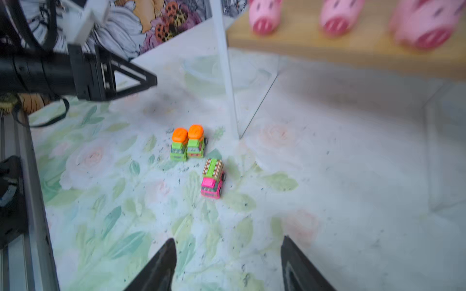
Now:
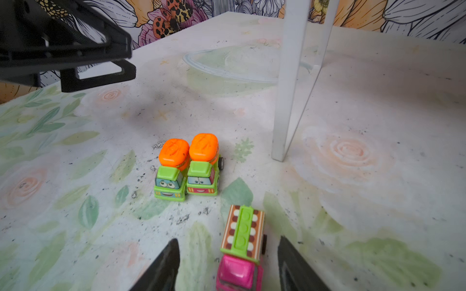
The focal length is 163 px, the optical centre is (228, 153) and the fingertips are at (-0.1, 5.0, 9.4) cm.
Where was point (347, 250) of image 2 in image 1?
[261, 179]
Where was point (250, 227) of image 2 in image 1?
[214, 166]
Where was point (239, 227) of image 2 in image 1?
[210, 166]
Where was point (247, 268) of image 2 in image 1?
[212, 181]
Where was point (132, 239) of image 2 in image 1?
[160, 179]
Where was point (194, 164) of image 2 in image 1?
[190, 140]
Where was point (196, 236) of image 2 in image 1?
[192, 176]
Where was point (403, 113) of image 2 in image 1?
[314, 109]
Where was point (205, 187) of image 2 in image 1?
[196, 153]
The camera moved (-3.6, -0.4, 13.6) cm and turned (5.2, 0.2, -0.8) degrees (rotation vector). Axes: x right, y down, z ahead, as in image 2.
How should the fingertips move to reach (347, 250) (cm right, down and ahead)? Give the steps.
In image 1: (261, 179)
Lens distortion: small
Corrected for the turn = (261, 179) rotated by (-5.2, -0.2, 0.8) degrees = (261, 195)
Parallax in x = 261 - 347 = -86 px
Pixels from centre = 261 - 228 = 33 px
Depth = (focal length × move right - pixels from centre × move ahead) / parallax = (163 × (-3.6) - 33 × 13.6) / (-86) = (-586.8 - 448.8) / (-86) = -1035.6 / (-86) = 12.0 cm
Right of the camera ≈ 8.7 cm
Down from the camera ≈ 6.6 cm
From the fingertips = (right, down, depth) - fingertips = (8.7, 6.6, 12.0) - (-0.1, 5.0, 9.4) = (8.8, 1.6, 2.6) cm
Would closing now pinch that exact spot? no
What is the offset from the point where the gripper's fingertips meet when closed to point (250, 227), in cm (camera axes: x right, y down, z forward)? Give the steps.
In image 1: (214, 166)
Lens distortion: small, but non-square pixels can throw off triangulation
Depth ≈ 10.6 cm
Right of the camera ≈ 1.4 cm
Down from the camera ≈ 4.5 cm
From the fingertips = (right, down, depth) - fingertips = (1.4, 4.5, 10.6) - (-0.1, 5.0, 9.4) = (1.5, -0.5, 1.2) cm
Would closing now pinch that exact spot? maybe
